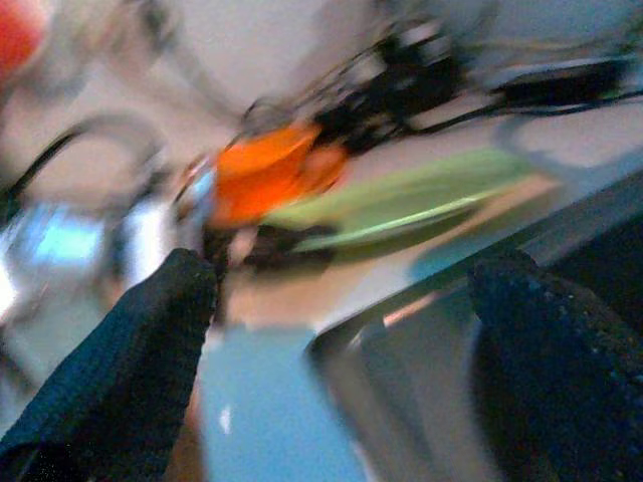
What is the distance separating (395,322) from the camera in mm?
240

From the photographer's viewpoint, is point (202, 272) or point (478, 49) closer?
point (202, 272)

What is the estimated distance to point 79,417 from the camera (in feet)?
0.175

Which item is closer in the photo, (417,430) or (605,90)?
(417,430)

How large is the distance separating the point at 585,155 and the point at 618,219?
119 millimetres

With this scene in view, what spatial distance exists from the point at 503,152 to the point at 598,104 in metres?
0.136

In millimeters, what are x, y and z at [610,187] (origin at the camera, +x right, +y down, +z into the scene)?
(222, -36, 305)

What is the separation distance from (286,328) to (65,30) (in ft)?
2.217

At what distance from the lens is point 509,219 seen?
29.9 cm

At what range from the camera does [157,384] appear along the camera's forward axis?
0.226 feet

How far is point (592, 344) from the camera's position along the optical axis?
0.062 m

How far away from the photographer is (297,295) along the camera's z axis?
0.961 ft

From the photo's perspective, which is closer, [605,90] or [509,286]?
[509,286]

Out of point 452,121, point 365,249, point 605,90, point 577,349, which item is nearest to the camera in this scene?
point 577,349

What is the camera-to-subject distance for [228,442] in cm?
20.5

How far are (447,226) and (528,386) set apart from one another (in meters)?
0.236

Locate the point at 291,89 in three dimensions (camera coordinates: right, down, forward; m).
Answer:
(-0.057, -0.294, 0.820)

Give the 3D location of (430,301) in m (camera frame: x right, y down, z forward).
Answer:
(0.068, 0.041, 0.247)

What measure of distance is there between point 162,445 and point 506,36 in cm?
67.5

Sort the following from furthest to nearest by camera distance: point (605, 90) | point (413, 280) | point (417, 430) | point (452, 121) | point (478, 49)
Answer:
point (478, 49) > point (452, 121) > point (605, 90) > point (413, 280) > point (417, 430)

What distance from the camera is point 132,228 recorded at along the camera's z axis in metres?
0.220

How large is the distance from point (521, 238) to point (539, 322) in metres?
0.225

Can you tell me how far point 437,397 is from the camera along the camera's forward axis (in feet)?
0.624
